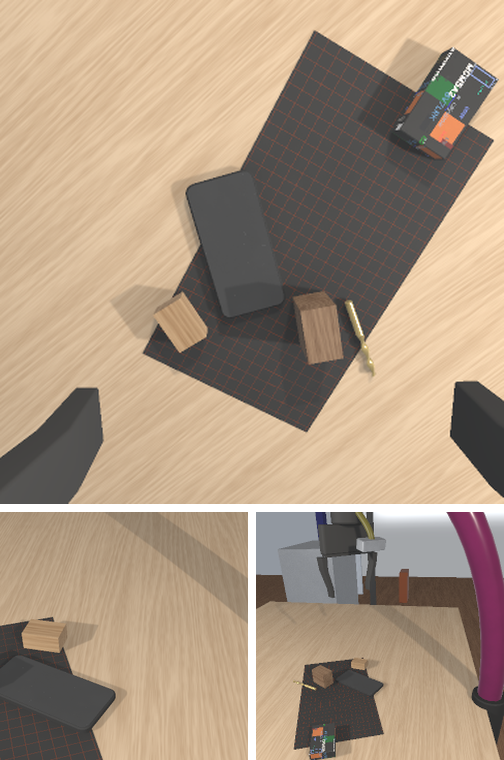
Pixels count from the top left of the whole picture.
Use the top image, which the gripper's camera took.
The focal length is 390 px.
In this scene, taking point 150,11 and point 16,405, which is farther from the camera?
point 16,405

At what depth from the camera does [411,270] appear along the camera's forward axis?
1.388 ft

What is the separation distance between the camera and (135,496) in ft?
1.49

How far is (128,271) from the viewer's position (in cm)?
40.3

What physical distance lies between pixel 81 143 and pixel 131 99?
2.54 inches

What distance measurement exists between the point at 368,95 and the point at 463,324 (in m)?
0.26

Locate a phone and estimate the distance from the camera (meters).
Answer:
[236, 244], 0.396 meters

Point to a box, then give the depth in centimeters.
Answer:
(444,104), 37.2 centimeters

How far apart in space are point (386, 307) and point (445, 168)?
0.15 meters

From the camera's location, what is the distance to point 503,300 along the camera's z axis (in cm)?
43.7

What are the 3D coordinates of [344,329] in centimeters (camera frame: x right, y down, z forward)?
(9.9, 8.4, 43.1)

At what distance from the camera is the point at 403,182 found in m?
0.40

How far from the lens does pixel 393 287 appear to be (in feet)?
1.40

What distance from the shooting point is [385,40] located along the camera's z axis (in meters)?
0.38

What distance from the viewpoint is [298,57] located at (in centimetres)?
37.4

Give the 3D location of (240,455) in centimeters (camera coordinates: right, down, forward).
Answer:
(-1.4, 23.4, 45.3)

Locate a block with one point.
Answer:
(317,327)

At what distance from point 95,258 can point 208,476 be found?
285mm
